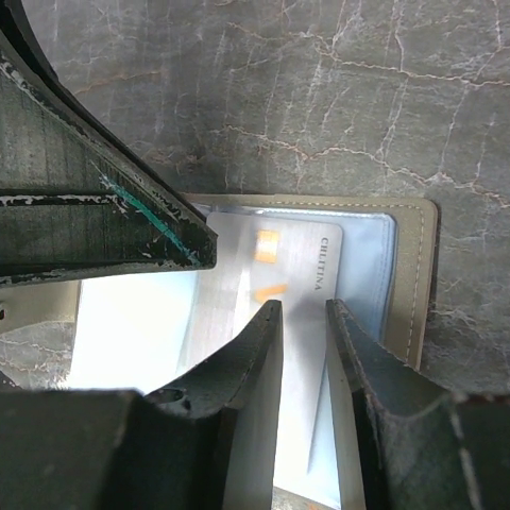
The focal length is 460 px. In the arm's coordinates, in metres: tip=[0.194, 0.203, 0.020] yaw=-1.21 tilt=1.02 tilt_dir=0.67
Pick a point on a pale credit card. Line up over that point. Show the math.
Pale credit card: pixel (278, 254)
Where the gripper would land: (318, 307)
Offset right in the picture ≈ -0.016 m
Offset up in the picture ≈ 0.019 m
Picture right, in the arm's axes = (cos(yaw), sin(yaw)) = (cos(-1.21), sin(-1.21)) = (0.353, -0.936)
Picture up, in the arm's axes = (-sin(yaw), cos(yaw)) = (0.936, 0.353)
Move = offset right * picture right + offset up * picture up = -0.016 * (0.353, -0.936) + 0.019 * (0.936, 0.353) = (0.012, 0.022) m
Target = tip + move = (0.194, 0.203) + (0.012, 0.022) = (0.206, 0.225) m
Length of the move = sqrt(0.012^2 + 0.022^2) = 0.025 m
Lined up to begin with (within 0.02 m)? 0.025 >= 0.02, so no
